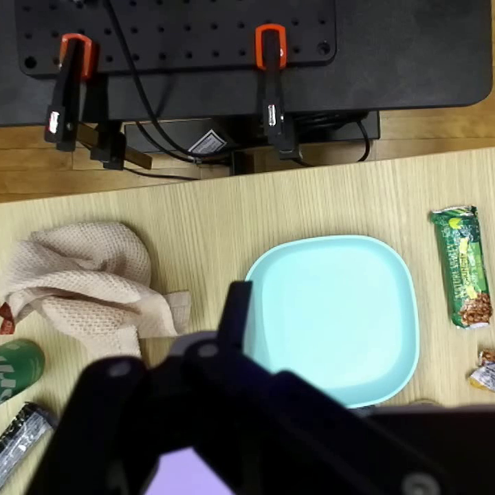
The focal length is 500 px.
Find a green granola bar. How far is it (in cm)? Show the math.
Location: (457, 225)
Edges: (452, 207), (475, 327)
Apparent size = sqrt((475 - 452)**2 + (327 - 207)**2) = 122 px
Real size ~ 13.0 cm
Depth = focal length * real size / apparent size = 500 * 13.0 / 122 = 53.3 cm
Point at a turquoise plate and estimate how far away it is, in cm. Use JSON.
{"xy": [332, 331], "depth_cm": 56.2}
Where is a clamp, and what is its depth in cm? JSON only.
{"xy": [271, 36], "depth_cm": 48.0}
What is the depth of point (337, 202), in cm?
55.5
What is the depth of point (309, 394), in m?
0.09
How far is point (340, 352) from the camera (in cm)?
56.3
